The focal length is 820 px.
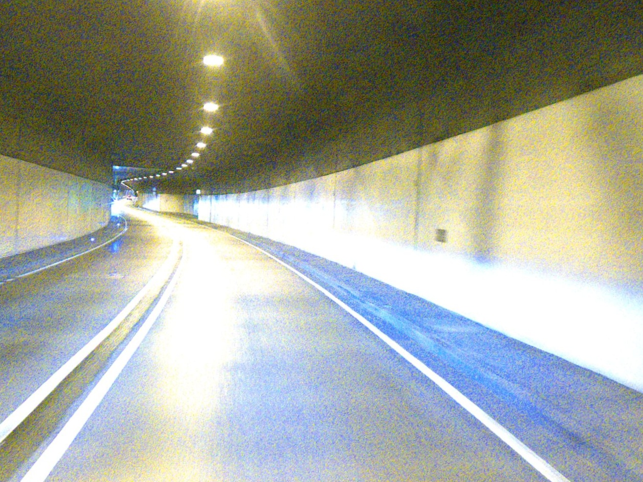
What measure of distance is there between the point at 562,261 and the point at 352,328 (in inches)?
132

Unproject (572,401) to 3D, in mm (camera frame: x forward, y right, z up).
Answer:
(6673, 1968, -1202)

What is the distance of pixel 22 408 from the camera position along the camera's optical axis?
6.40 metres

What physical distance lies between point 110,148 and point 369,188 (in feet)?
103

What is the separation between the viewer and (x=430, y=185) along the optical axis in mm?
14856

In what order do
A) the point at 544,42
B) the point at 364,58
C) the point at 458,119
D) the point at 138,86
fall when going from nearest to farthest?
the point at 544,42 → the point at 458,119 → the point at 364,58 → the point at 138,86

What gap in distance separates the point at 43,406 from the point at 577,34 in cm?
636

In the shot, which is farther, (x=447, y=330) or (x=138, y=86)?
(x=138, y=86)

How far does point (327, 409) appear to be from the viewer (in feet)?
22.1

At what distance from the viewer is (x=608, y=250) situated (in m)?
8.02

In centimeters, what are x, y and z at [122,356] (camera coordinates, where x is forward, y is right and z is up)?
(873, -213, -119)

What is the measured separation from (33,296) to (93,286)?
7.84 ft

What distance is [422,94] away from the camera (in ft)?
51.4

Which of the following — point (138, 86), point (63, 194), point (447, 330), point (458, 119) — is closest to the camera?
point (447, 330)

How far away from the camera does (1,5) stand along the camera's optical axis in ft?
45.5

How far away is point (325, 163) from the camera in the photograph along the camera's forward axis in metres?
28.1

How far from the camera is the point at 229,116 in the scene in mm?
28351

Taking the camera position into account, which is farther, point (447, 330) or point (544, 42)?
point (447, 330)

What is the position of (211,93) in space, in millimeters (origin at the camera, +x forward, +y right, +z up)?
(24217, -3251, 4182)

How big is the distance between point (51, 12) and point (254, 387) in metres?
9.62

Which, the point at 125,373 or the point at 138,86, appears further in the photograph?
the point at 138,86

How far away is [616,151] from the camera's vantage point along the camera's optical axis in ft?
26.0

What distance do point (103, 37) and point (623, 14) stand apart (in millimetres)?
11454
